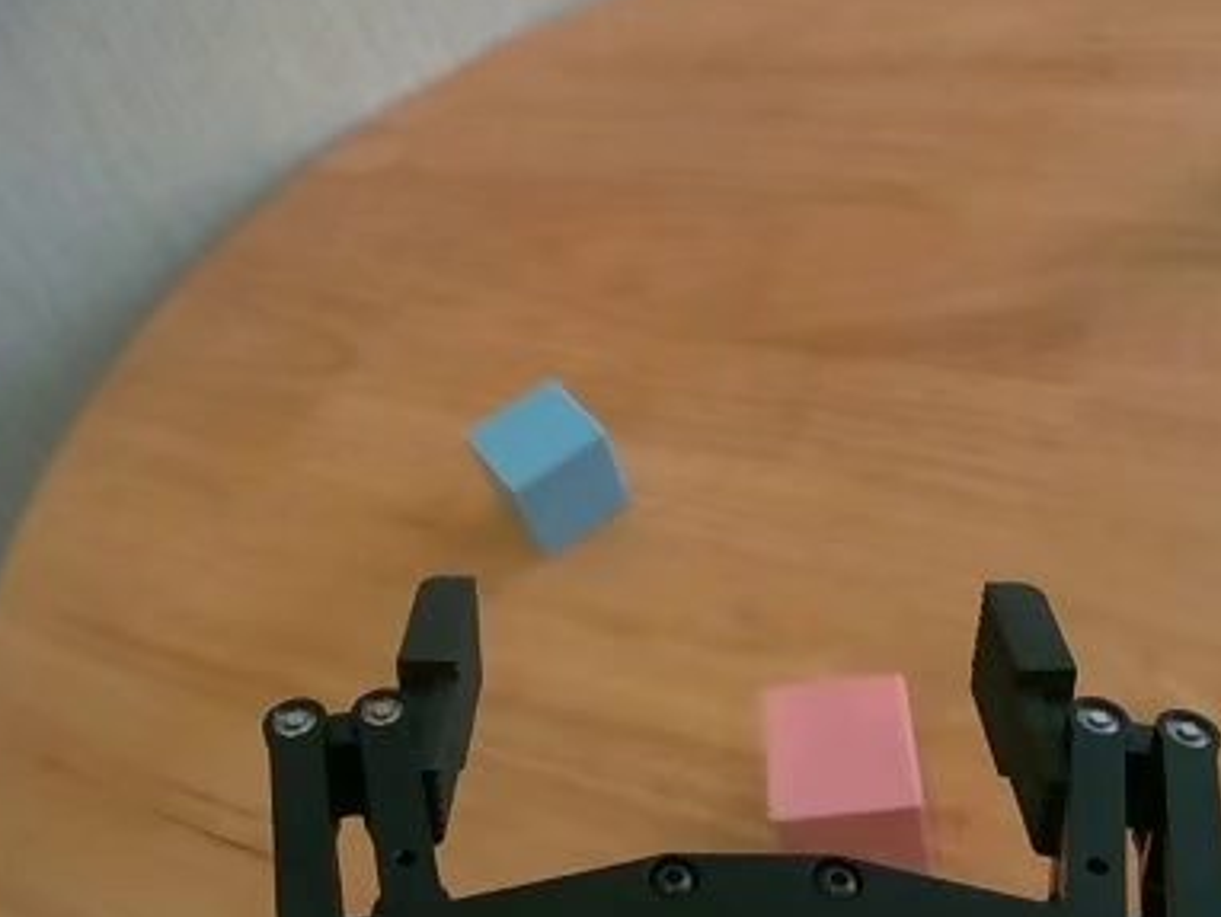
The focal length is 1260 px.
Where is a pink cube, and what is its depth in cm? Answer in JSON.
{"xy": [851, 758], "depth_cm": 24.9}
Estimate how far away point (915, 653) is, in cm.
30.2
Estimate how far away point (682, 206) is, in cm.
46.8
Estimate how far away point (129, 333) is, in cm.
55.7
